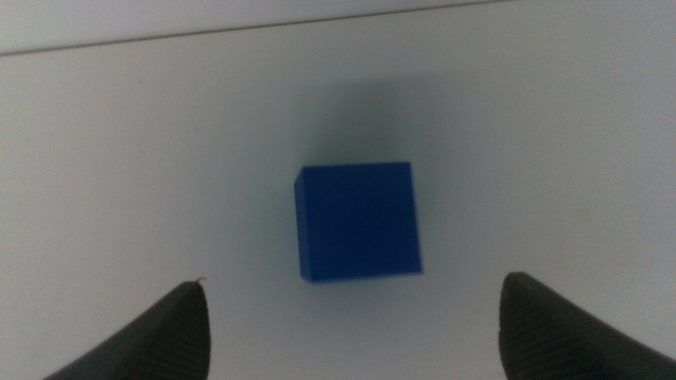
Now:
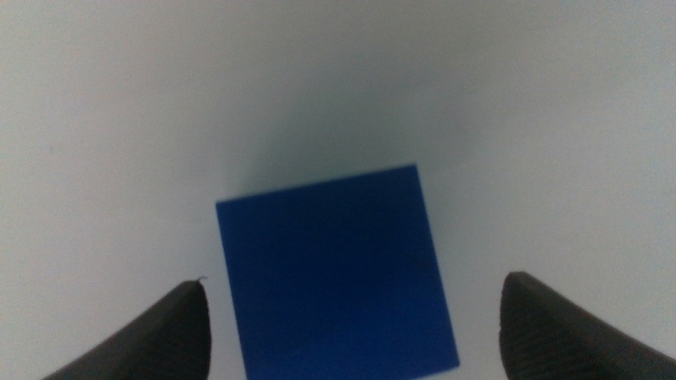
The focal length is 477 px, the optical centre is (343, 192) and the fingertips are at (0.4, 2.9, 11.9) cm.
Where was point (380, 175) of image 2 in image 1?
[389, 163]
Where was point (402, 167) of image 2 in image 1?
[402, 163]
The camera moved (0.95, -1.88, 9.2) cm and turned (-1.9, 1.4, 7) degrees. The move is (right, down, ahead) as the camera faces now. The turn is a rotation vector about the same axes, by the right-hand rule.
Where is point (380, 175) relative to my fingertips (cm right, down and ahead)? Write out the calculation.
In image 1: (389, 163)
Lens distortion: small
Corrected for the turn = (389, 163) rotated by (1.9, -1.4, -7) degrees = (373, 143)
Disparity in y = 143 - 175 = -32 px
Pixels from centre = 143 - 192 = -49 px
Depth = (focal length × move down - pixels from centre × move ahead) / disparity = (477 × (-1.88) - (-49) × 9.2) / (-32) = (-896.76 - (-450.8)) / (-32) = -445.96 / (-32) = 13.9 cm
Right of the camera = (x - centre x) × depth / focal length = (380 - 343) × 13.9 / 477 = 1.1 cm
Down from the camera = (y - centre y) × depth / focal length = (175 - 192) × 13.9 / 477 = -0.5 cm
Offset = (right, down, depth) - fingertips = (1.1, -0.5, 13.9) - (0.4, 2.9, 11.9) = (0.7, -3.4, 2.0) cm
Is that point where the fingertips would close? no
